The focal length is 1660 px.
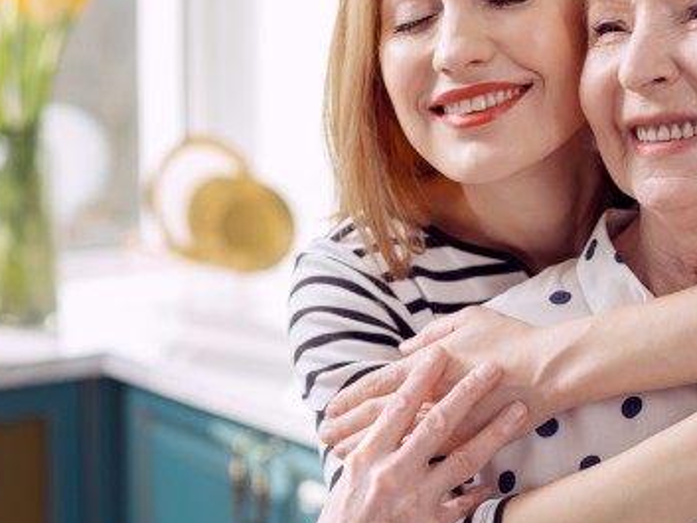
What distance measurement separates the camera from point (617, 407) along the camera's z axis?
1.24 meters

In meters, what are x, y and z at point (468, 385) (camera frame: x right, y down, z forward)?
(0.09, 0.09, 1.19)

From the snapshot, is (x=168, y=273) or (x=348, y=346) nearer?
(x=348, y=346)

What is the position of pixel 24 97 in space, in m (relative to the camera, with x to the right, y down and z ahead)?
(-0.53, -0.27, 2.79)

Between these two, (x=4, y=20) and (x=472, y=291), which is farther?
(x=4, y=20)

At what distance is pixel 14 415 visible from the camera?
264cm

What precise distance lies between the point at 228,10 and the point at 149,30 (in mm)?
188

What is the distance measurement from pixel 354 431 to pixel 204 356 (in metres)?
1.35

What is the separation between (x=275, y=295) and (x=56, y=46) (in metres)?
0.58

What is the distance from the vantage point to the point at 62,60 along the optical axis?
330 centimetres

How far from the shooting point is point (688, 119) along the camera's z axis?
1.14m

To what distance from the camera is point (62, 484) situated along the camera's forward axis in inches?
107

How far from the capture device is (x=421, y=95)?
1312mm

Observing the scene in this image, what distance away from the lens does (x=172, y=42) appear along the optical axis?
3.20 meters

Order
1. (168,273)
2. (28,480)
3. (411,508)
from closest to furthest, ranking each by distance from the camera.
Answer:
(411,508)
(28,480)
(168,273)

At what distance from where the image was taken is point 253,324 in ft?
9.20

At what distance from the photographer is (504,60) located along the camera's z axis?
50.2 inches

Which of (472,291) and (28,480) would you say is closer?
(472,291)

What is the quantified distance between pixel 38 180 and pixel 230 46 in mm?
568

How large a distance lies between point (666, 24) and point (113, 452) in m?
1.76

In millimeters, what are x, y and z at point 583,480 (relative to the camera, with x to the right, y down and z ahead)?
(166, 155, 1167)

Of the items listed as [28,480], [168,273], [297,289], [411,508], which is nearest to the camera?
[411,508]

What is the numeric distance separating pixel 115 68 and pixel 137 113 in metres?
0.10
